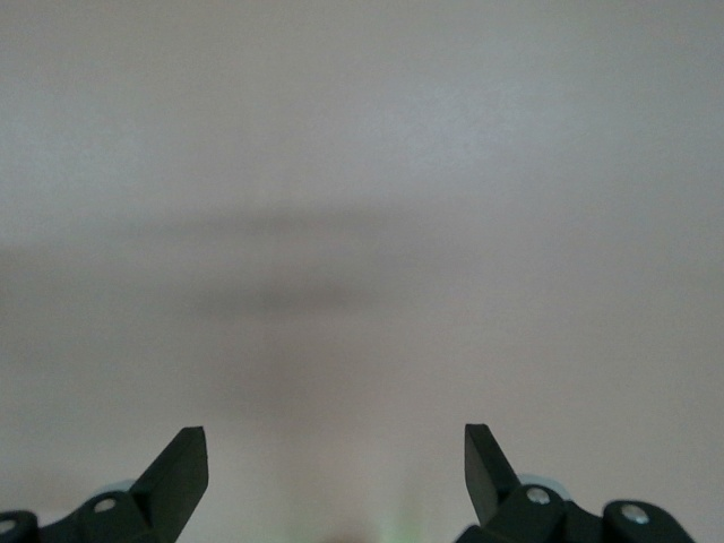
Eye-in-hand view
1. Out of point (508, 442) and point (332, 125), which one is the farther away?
Point (508, 442)
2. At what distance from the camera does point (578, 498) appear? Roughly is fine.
About 66cm
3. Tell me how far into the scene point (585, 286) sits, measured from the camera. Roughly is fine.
About 59cm
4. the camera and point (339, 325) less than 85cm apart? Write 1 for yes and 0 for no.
1
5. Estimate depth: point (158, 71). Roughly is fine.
About 56cm
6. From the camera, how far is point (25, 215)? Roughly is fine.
About 61cm
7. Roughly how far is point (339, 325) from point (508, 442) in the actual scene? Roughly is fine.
About 31cm
